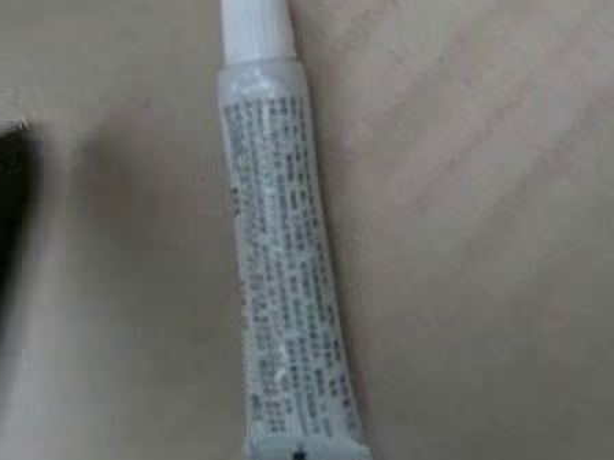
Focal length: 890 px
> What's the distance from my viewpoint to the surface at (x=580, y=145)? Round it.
It's 12 cm away.
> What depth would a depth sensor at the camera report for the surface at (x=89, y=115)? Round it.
Maybe 13 cm.
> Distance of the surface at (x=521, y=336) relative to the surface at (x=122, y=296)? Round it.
My estimate is 6 cm.
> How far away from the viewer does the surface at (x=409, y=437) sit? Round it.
That's 13 cm.
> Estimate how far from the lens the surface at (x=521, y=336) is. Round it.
13 cm from the camera.
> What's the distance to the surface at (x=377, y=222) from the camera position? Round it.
13 cm from the camera.
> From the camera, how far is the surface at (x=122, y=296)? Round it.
13 cm or so.
